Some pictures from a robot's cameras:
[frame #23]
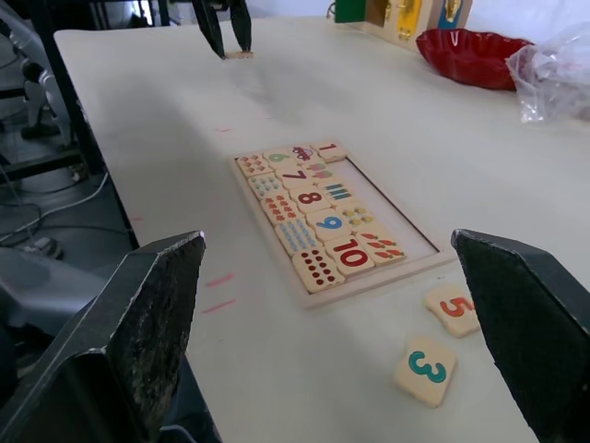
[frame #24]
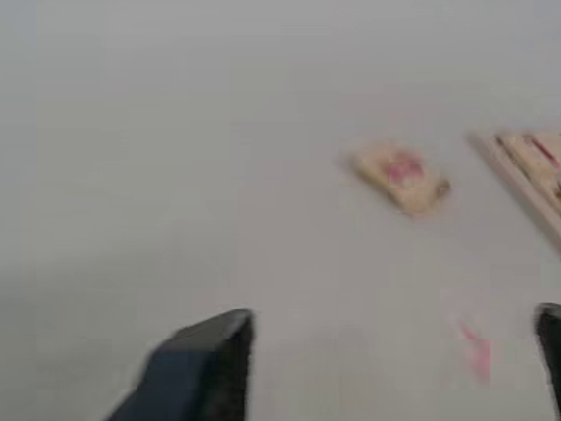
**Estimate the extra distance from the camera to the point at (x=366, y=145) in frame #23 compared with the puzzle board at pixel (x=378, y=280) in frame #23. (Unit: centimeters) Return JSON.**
{"estimate_cm": 14.9}

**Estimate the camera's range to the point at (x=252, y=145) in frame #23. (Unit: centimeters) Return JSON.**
{"estimate_cm": 39.4}

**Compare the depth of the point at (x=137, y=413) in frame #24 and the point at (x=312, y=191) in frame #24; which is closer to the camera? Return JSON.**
{"estimate": "point at (x=137, y=413) in frame #24"}

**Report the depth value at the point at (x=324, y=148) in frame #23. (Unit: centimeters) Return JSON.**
{"estimate_cm": 38.9}

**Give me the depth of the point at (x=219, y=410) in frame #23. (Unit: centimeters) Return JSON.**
{"estimate_cm": 18.5}

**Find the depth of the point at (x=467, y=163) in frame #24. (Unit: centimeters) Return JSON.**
{"estimate_cm": 26.7}

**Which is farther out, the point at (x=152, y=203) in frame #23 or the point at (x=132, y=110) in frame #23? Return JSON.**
{"estimate": "point at (x=132, y=110) in frame #23"}

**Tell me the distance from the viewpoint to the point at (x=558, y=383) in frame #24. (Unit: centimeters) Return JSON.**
{"estimate_cm": 8.6}

